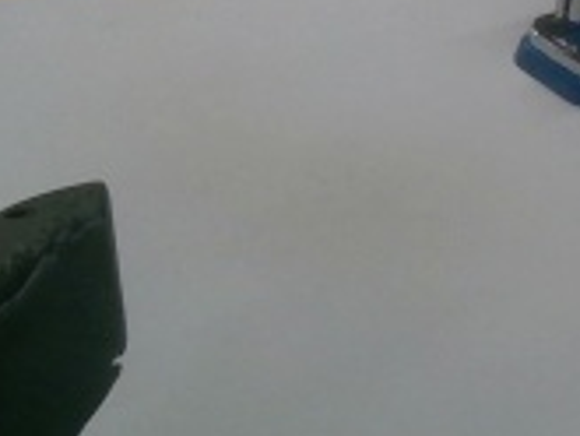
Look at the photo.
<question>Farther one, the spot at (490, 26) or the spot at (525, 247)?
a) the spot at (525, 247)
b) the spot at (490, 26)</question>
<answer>b</answer>
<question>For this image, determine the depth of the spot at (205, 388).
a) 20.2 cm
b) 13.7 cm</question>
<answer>a</answer>
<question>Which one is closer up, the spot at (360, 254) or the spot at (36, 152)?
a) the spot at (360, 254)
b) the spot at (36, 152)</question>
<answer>a</answer>
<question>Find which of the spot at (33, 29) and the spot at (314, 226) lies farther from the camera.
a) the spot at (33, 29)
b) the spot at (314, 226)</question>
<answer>a</answer>
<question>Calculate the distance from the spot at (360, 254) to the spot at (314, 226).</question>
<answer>2.0 cm</answer>
